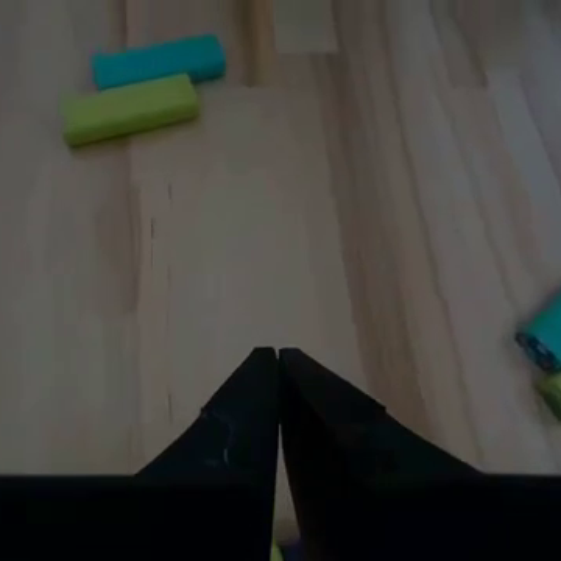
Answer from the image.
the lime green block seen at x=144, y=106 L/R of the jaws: left
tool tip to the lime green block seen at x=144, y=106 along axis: 20.0 cm
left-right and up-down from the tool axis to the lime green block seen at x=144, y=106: left by 5.9 cm, up by 4.9 cm
